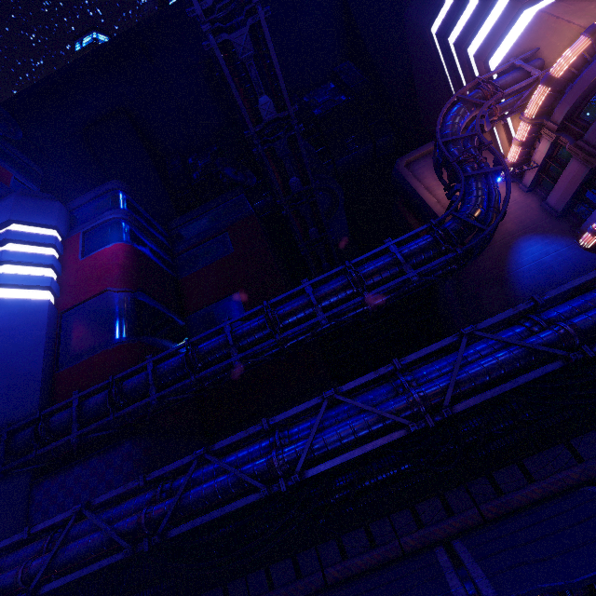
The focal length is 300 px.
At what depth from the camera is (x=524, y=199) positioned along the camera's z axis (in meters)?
22.7

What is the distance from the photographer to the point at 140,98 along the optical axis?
51469 millimetres

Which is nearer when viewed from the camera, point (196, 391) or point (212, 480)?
point (212, 480)

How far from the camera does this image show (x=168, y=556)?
10.9 meters

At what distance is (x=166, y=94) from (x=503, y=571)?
67748 millimetres

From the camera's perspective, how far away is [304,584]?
30.5 feet

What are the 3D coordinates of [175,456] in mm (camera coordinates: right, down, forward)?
(-7763, 10065, 18891)

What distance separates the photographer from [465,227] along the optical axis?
15648 millimetres

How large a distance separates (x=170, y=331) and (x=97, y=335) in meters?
5.89

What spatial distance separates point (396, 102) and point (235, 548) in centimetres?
6004

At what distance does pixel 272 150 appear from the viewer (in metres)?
17.1

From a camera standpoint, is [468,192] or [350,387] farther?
[468,192]

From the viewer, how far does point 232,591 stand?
977cm

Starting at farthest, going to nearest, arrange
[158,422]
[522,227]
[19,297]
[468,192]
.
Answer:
[19,297]
[522,227]
[158,422]
[468,192]

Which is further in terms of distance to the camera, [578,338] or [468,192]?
[468,192]

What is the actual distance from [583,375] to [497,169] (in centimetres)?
1170

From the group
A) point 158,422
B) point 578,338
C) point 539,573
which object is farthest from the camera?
point 158,422

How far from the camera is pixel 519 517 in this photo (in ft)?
26.3

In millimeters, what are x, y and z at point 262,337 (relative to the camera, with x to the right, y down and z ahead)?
(-1996, 2204, 16594)

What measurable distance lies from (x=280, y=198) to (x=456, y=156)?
1077 centimetres

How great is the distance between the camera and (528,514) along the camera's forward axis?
7.91 m

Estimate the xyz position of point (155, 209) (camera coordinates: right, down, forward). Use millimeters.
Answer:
(-25347, -15707, 53188)

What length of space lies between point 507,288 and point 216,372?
19.8 meters
